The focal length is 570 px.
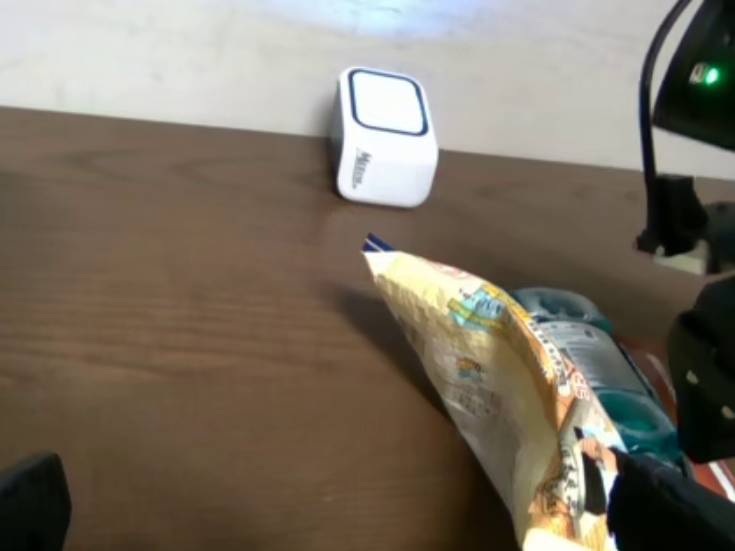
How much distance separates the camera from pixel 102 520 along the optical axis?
0.233 m

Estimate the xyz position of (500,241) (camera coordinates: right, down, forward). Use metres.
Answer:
(0.120, -0.031, 0.528)

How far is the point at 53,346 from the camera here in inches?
11.86

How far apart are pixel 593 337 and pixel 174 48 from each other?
1.453 feet

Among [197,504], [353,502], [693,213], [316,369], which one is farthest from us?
[316,369]

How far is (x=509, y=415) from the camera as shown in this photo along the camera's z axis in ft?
0.870

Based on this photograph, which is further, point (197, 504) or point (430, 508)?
point (430, 508)

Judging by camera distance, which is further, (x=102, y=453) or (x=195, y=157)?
(x=195, y=157)

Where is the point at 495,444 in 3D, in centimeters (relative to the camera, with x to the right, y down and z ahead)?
(6.3, 8.4, 28.5)

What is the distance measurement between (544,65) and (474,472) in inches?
20.06

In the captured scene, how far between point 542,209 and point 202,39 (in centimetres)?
38.1

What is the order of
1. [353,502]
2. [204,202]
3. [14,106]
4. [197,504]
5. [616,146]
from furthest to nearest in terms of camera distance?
[616,146]
[14,106]
[204,202]
[353,502]
[197,504]

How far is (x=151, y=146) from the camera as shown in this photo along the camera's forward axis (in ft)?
1.693

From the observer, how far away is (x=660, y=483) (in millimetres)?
82

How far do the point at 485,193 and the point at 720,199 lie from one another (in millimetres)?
378

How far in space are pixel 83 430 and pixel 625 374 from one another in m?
0.305

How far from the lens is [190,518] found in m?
0.245

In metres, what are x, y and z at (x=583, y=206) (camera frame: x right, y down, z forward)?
(0.237, -0.076, 0.645)

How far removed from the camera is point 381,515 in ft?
0.888

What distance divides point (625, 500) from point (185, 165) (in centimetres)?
47.8

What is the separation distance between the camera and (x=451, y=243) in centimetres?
50.2

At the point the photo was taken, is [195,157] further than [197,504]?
Yes

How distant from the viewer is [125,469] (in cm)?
25.5
